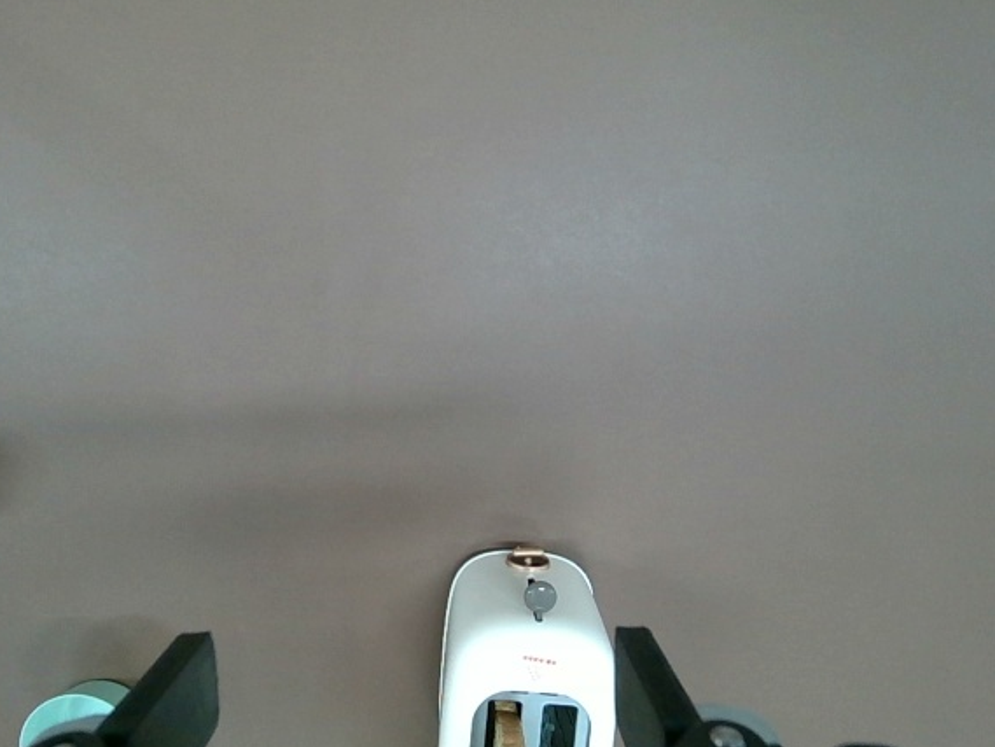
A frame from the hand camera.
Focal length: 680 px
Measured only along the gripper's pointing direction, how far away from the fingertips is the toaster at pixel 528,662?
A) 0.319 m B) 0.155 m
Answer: A
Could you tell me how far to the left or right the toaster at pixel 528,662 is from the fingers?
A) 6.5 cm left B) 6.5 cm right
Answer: B
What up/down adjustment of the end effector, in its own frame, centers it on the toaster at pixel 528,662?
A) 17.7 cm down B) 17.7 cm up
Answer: A
